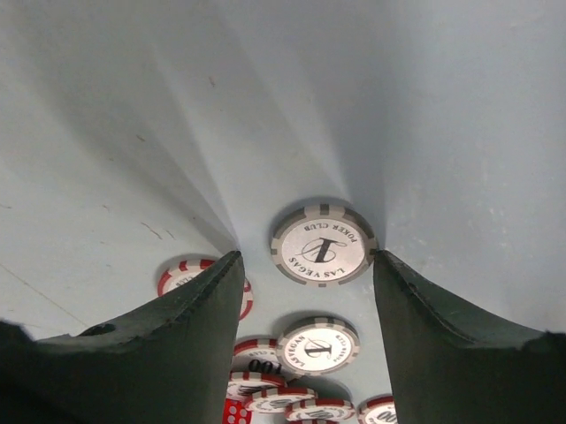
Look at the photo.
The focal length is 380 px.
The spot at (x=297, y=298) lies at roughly 16.4 centimetres from the camera.
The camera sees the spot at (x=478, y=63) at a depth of 10.2 centimetres.
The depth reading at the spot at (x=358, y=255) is 14.4 centimetres.
